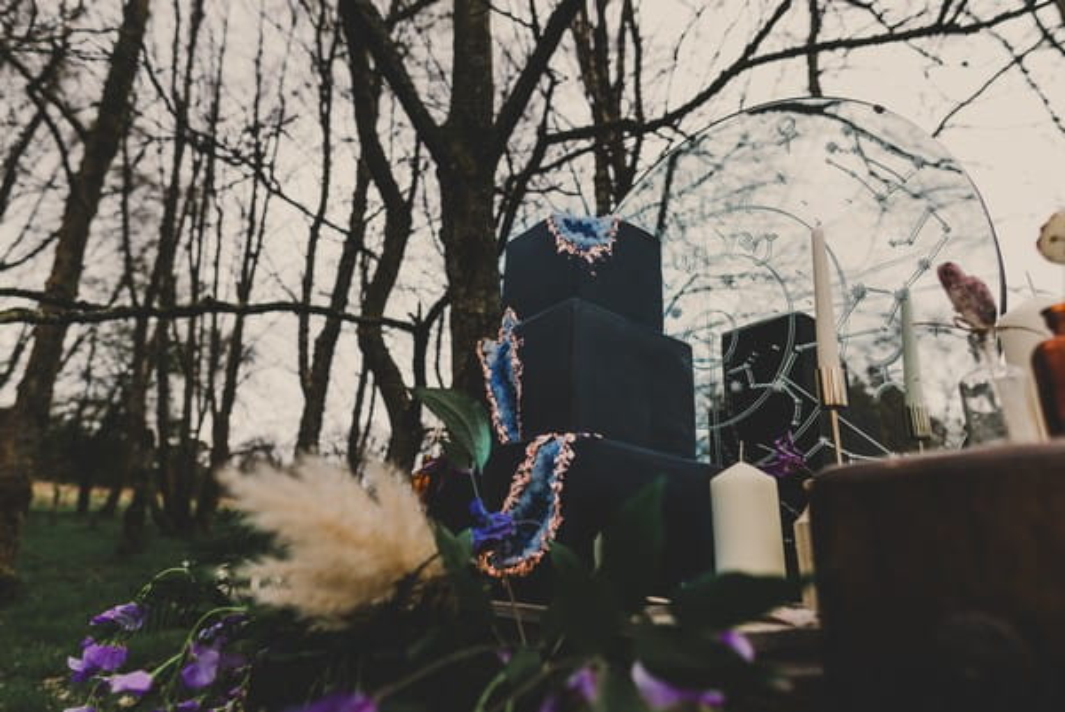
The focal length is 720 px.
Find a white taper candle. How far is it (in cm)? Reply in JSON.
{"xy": [824, 302], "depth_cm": 80.4}
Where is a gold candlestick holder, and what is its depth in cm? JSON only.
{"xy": [833, 400], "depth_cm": 77.3}
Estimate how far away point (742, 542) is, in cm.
76.4
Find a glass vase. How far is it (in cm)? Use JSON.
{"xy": [996, 398], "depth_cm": 61.6}
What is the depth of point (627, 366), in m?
0.953
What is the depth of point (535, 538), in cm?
79.5
